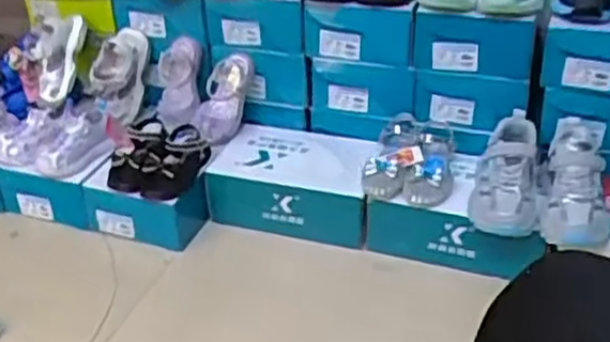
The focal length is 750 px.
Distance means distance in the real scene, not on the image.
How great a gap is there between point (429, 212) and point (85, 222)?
28.38 inches

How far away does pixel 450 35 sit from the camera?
1347 mm

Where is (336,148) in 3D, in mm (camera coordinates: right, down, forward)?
(65, -47, 1538)

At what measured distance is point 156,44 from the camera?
5.324 ft

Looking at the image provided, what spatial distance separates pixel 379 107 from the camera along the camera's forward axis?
59.03 inches

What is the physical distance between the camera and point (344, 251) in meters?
1.399

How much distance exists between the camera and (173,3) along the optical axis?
155.8 centimetres

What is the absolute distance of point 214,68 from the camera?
1.549m

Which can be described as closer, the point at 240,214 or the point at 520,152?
the point at 520,152

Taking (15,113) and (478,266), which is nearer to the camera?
(478,266)

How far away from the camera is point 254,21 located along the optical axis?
1509mm

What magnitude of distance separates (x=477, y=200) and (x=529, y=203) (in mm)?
90

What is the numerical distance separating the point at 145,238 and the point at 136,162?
0.172 meters

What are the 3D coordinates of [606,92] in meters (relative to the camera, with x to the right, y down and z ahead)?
(0.491, -0.128, 1.231)

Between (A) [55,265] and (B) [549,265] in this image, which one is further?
(A) [55,265]

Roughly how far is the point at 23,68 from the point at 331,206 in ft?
2.600

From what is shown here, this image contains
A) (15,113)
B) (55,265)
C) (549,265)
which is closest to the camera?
(549,265)

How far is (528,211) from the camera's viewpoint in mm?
1189

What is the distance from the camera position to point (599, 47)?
1.195 metres

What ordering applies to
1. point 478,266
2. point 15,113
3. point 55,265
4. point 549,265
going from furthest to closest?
point 15,113, point 55,265, point 478,266, point 549,265

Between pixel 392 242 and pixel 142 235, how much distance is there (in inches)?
19.88

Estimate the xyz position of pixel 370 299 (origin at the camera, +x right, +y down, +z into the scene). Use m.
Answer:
(0.121, 0.238, 1.379)

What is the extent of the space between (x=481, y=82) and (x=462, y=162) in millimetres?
151
